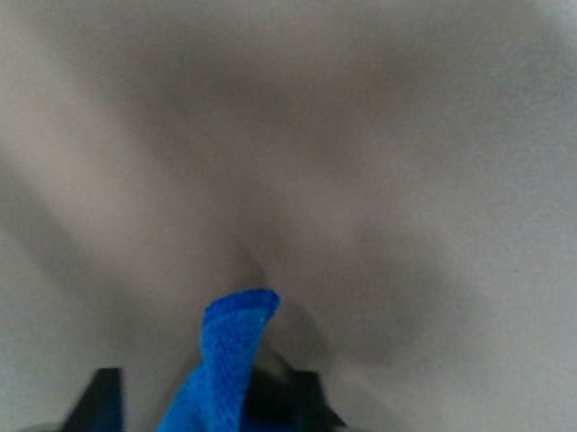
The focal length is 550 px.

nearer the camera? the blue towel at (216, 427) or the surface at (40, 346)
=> The blue towel at (216, 427)
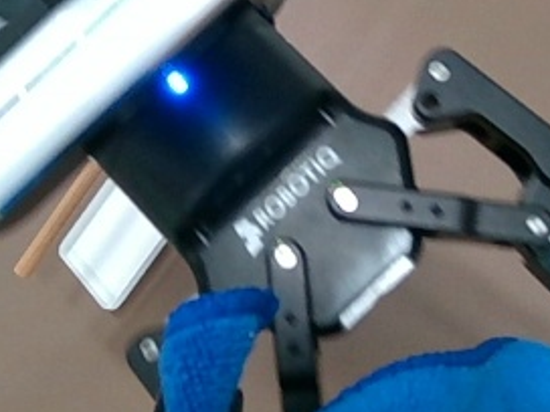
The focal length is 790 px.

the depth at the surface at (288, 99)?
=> About 0.216 m
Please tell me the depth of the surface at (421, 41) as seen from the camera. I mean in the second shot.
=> About 0.662 m
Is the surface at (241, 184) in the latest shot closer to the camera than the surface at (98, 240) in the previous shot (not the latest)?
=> No
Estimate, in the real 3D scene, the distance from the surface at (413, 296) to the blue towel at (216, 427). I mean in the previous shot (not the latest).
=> About 0.065 m
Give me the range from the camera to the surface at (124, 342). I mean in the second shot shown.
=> About 0.728 m
